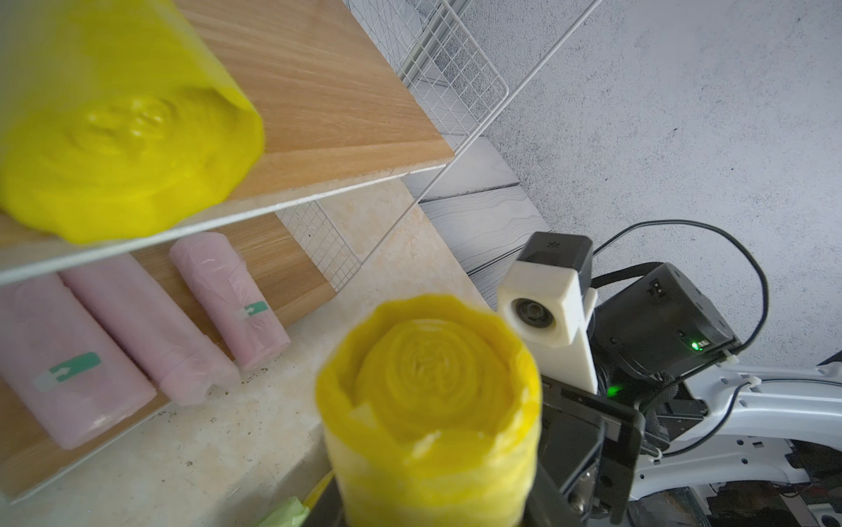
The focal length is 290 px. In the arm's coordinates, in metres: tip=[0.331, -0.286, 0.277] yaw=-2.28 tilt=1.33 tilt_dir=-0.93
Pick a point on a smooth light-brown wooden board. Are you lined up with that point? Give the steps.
Smooth light-brown wooden board: pixel (296, 290)
Going straight down, the gripper lands at: (404, 457)
Offset right in the image ≈ -0.013 m
Offset up in the image ≈ 0.222 m
Image right, in the arm's axes = (cos(yaw), sin(yaw)) = (cos(-2.28), sin(-2.28)) = (-0.651, -0.759)
Image up, in the arm's axes = (-sin(yaw), cos(yaw)) = (0.759, -0.651)
Move = offset right × image right + offset up × image up = -0.013 × (-0.651, -0.759) + 0.222 × (0.759, -0.651) = (0.177, -0.135) m
Target = tip + move = (0.331, -0.286) + (0.177, -0.135) = (0.508, -0.421) m
Length of the move = √(0.177² + (-0.135)²) = 0.223 m
Lined up (within 0.02 m)? 0.223 ≥ 0.02, so no
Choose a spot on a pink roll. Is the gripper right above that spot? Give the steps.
Pink roll: pixel (185, 363)
Going straight down, the gripper lands at: (404, 457)
Offset right in the image ≈ -0.075 m
Offset up in the image ≈ 0.084 m
Image right, in the arm's axes = (cos(yaw), sin(yaw)) = (cos(-2.28), sin(-2.28)) = (-0.651, -0.759)
Image up, in the arm's axes = (-sin(yaw), cos(yaw)) = (0.759, -0.651)
Move = offset right × image right + offset up × image up = -0.075 × (-0.651, -0.759) + 0.084 × (0.759, -0.651) = (0.113, 0.002) m
Target = tip + move = (0.331, -0.286) + (0.113, 0.002) = (0.444, -0.284) m
Length of the move = √(0.113² + 0.002²) = 0.113 m
Lined up (within 0.02 m)? 0.113 ≥ 0.02, so no
